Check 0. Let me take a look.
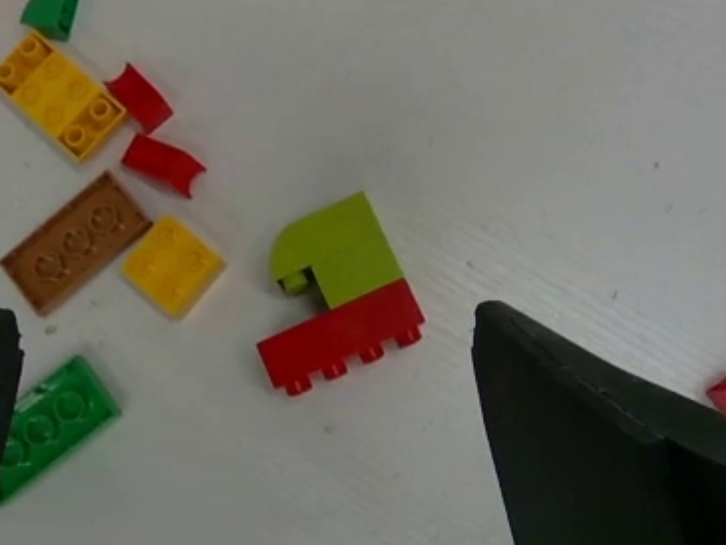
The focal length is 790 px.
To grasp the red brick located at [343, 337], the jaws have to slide right.
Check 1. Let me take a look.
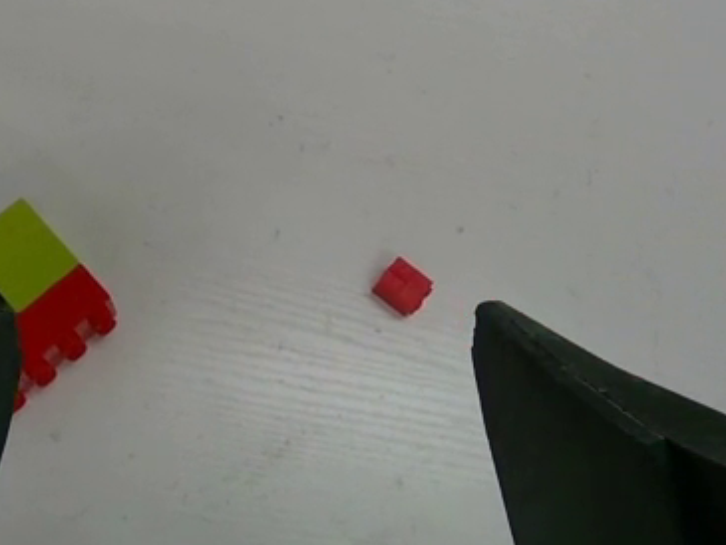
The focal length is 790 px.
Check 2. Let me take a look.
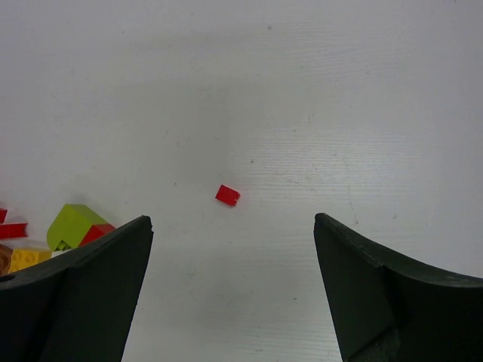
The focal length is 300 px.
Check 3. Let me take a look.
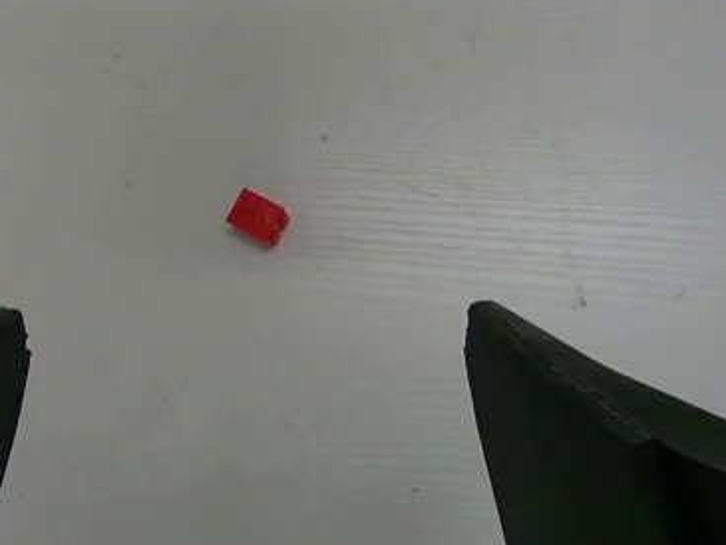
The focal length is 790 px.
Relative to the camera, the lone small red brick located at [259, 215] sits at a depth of 31.8 cm.
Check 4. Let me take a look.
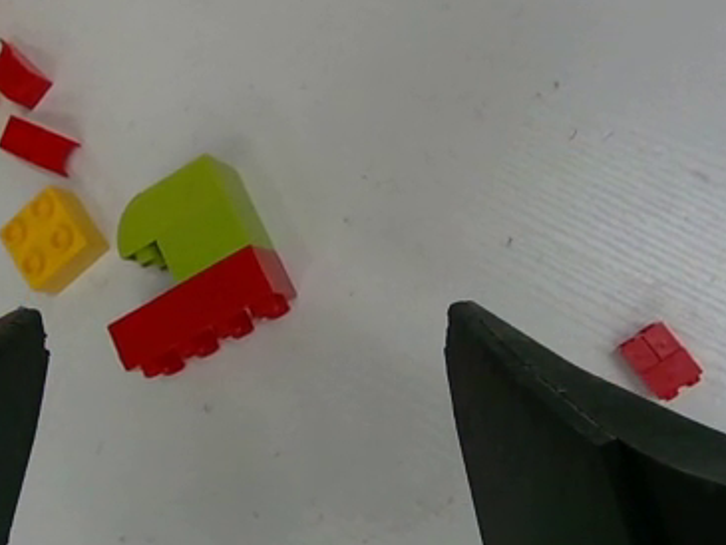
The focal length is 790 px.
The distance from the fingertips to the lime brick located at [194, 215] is 14.0 cm.
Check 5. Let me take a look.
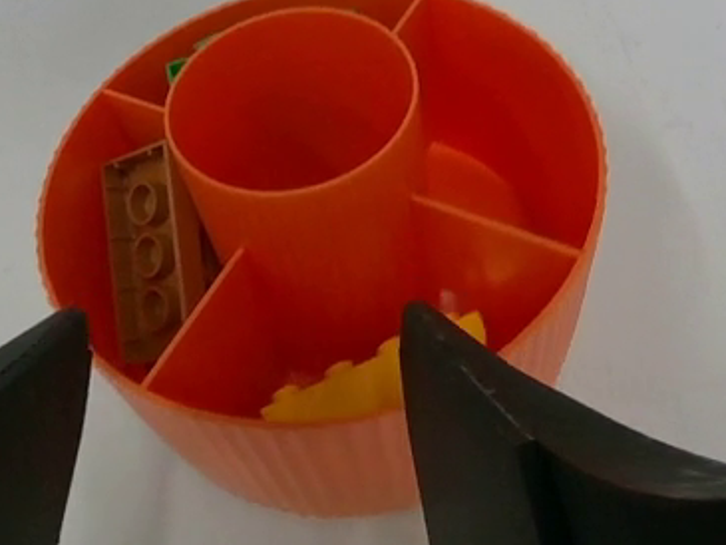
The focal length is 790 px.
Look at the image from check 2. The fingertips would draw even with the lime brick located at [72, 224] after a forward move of 8.2 cm.
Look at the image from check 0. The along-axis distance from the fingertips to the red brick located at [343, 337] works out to 7.9 cm.
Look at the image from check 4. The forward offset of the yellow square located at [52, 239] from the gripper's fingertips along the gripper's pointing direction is 11.7 cm.
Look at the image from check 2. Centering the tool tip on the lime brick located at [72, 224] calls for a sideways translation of 17.0 cm to the left.
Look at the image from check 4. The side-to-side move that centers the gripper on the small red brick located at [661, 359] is 12.8 cm to the right.
